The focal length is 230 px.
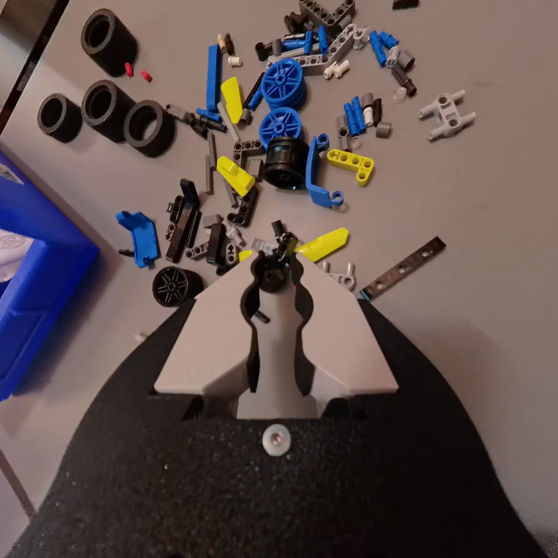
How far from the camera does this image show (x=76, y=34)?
0.824ft

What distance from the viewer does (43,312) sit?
0.19 m

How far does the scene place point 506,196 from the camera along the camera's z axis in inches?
5.31

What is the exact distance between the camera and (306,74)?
174 millimetres

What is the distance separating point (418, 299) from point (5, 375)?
0.33m

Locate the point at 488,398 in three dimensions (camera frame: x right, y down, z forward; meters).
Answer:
(0.117, 0.067, 0.131)

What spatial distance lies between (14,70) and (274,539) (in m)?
0.49

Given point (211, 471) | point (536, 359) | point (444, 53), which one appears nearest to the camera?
point (211, 471)

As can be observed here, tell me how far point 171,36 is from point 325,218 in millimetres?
228

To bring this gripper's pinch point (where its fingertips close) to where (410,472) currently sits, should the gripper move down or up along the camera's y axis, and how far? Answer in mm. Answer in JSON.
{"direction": "down", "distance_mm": 52}

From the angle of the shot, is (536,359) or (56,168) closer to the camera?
(536,359)

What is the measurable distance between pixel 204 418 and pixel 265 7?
0.28 meters

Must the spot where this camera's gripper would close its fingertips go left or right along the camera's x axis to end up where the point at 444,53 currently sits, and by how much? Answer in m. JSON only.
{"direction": "right", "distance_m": 0.105}

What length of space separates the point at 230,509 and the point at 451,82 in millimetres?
227

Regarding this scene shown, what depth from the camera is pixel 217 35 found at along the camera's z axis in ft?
0.64

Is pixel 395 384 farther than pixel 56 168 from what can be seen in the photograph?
No

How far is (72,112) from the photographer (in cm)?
23.1

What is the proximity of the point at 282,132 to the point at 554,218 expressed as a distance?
0.547ft

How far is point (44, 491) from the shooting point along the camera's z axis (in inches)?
8.65

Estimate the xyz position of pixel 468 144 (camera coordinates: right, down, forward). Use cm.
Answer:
(11.5, -8.2, 14.2)

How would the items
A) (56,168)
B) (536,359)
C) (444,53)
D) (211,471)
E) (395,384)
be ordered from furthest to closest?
(56,168) > (444,53) > (536,359) > (395,384) > (211,471)

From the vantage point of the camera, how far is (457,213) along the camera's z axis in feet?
0.46

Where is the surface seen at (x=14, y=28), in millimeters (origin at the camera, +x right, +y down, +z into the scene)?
(-321, -304, 284)

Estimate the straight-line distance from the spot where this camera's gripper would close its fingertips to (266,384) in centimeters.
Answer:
9.1

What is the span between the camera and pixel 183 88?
0.21 meters

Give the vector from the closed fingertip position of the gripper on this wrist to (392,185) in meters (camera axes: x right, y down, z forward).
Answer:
(0.074, -0.046, 0.000)

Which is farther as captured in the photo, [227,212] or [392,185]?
[227,212]
